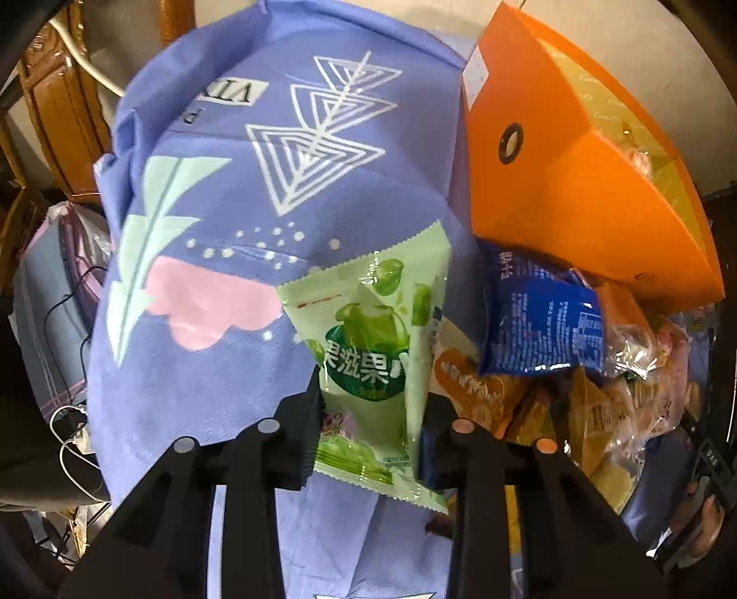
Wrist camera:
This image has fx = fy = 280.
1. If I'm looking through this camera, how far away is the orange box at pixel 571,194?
10cm
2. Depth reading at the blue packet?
14cm
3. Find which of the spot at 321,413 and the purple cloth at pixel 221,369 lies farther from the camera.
The purple cloth at pixel 221,369
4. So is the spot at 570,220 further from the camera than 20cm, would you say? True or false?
False
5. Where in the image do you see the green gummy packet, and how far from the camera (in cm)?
373,350, 9cm
